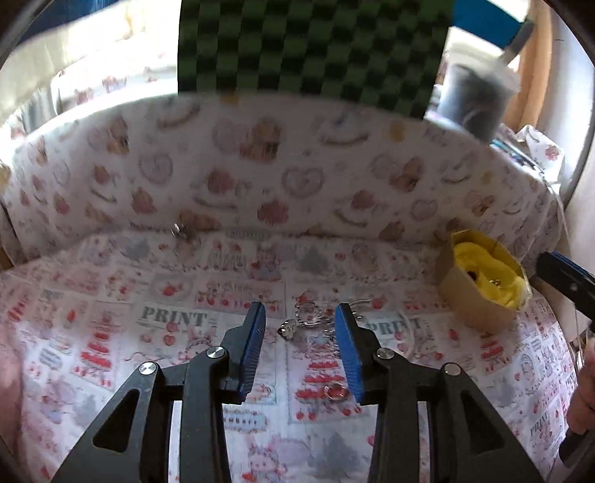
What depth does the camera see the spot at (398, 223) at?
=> 234 millimetres
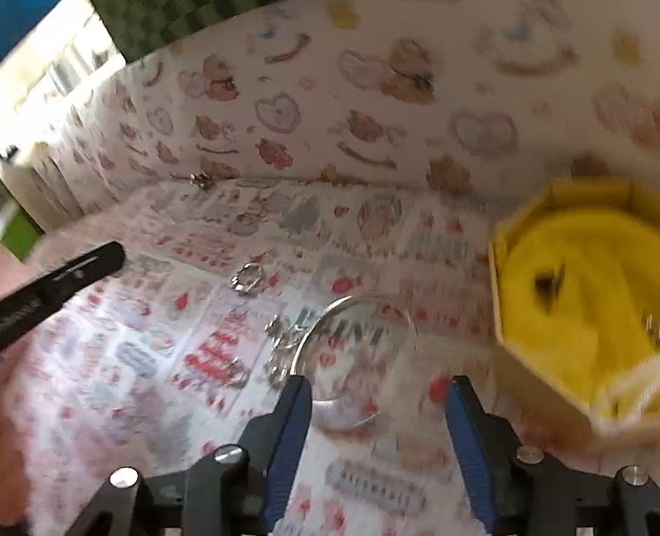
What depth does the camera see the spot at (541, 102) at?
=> 142 millimetres
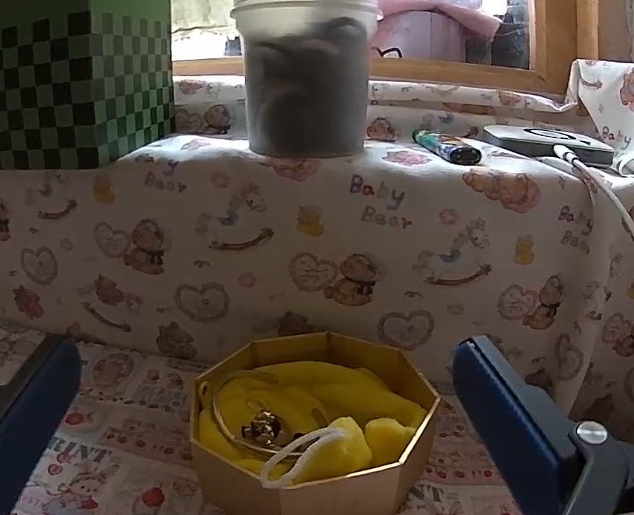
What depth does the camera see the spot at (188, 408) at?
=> 253 millimetres
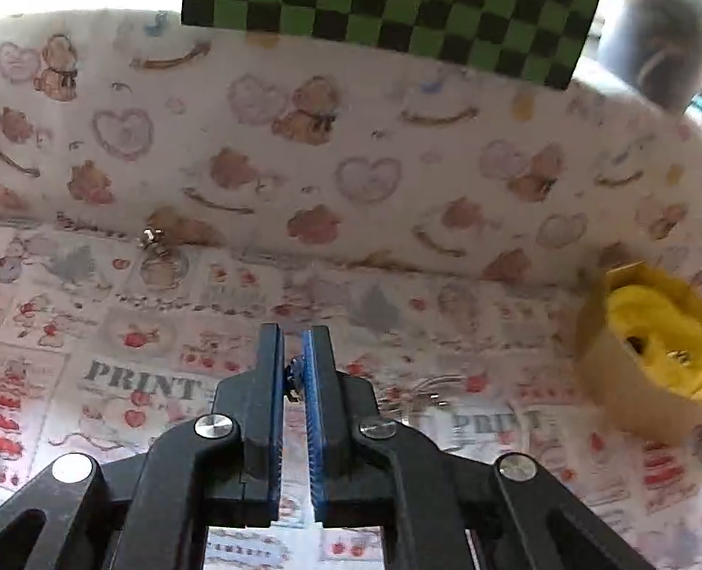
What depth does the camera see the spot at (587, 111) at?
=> 210 millimetres
